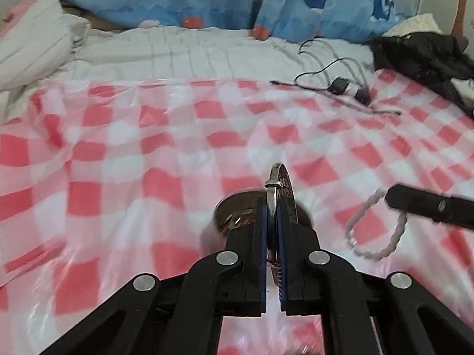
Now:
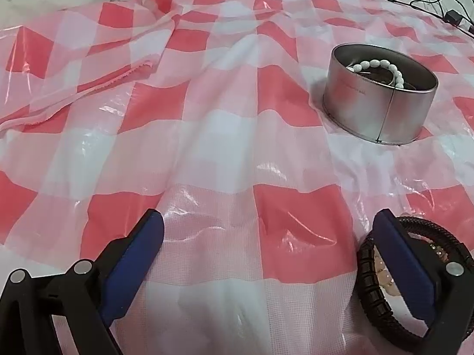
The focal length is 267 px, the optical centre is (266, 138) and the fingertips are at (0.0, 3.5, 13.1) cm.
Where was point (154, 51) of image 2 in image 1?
[58, 227]
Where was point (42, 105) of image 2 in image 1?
out of view
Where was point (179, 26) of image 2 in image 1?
[73, 175]
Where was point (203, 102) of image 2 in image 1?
[115, 286]
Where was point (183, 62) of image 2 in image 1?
[86, 230]
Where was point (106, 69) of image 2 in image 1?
[23, 246]
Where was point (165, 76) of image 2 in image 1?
[75, 251]
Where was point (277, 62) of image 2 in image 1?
[164, 224]
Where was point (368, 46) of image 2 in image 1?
[244, 193]
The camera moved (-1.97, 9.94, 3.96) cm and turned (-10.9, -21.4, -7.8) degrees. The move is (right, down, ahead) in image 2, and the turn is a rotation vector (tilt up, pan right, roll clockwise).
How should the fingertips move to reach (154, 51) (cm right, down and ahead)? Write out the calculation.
Same point in image 1: (58, 227)
Lens distortion: too large to triangulate
Depth by eye ~ 22.9 cm
Right of the camera ~ -10.7 cm
Down from the camera ~ -8.3 cm
Offset = (right, down, depth) - fingertips = (-10.7, -8.3, 22.9) - (0.0, 3.5, 13.1) = (-10.7, -11.8, 9.8) cm
Would the fingertips close on that exact spot? no
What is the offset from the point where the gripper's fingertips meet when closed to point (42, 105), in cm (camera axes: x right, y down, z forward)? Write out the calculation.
Same point in image 1: out of view, so can't triangulate
Depth by eye ~ 18.1 cm
Right of the camera ~ -20.9 cm
Down from the camera ~ -3.1 cm
Offset = (right, down, depth) - fingertips = (-20.9, -3.1, 18.1) - (0.0, 3.5, 13.1) = (-20.9, -6.6, 5.0) cm
Would the fingertips close on that exact spot? no
